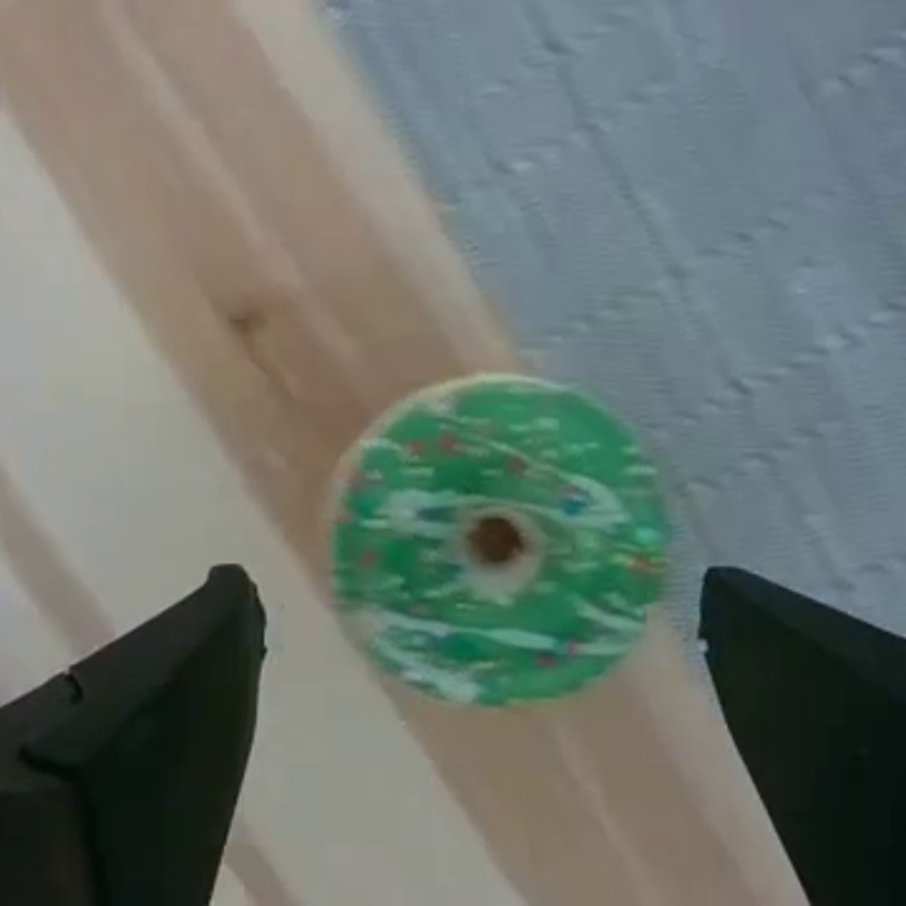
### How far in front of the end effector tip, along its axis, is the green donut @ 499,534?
About 8 millimetres.

